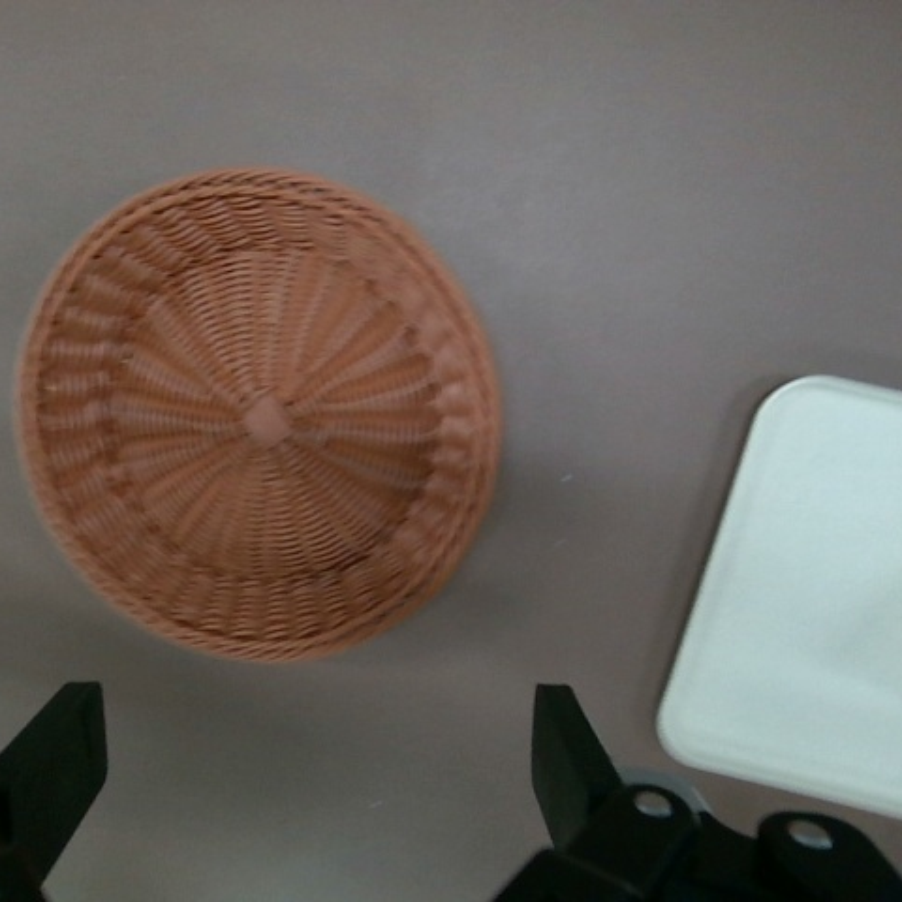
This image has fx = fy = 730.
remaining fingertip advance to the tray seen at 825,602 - 28.9 centimetres.
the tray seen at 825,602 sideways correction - Right by 30.0 centimetres.
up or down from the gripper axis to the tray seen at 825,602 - Down.
